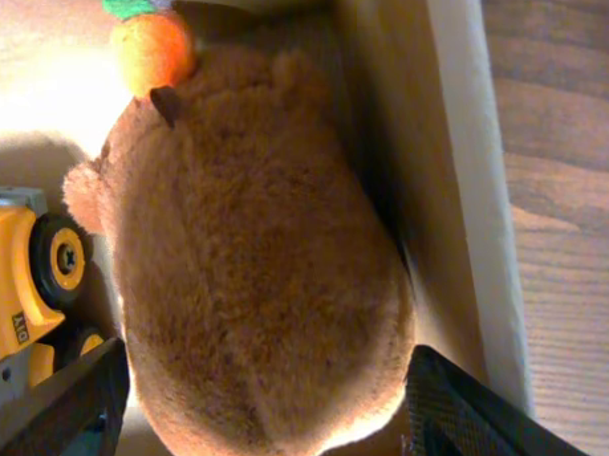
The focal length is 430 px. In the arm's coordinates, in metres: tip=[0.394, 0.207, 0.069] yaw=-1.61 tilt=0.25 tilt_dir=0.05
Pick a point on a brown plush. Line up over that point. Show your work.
Brown plush: at (258, 275)
Where the gripper would land: (264, 377)
Gap right in the image ~ -0.002 m
Gap up in the image ~ 0.021 m
Image right, in the arm's axes = (cos(yaw), sin(yaw)) = (cos(-1.61), sin(-1.61)) = (-0.039, -0.999)
Image up, in the arm's axes = (-sin(yaw), cos(yaw)) = (0.999, -0.039)
Move = gap right * image right + gap up * image up = -0.002 * (-0.039, -0.999) + 0.021 * (0.999, -0.039) = (0.021, 0.001) m
Goal = tip + move = (0.394, 0.207) + (0.021, 0.001) = (0.415, 0.208) m
Length of the move = sqrt(0.021**2 + 0.001**2) = 0.021 m
Lined up already (within 0.02 m)? 0.021 >= 0.02, so no
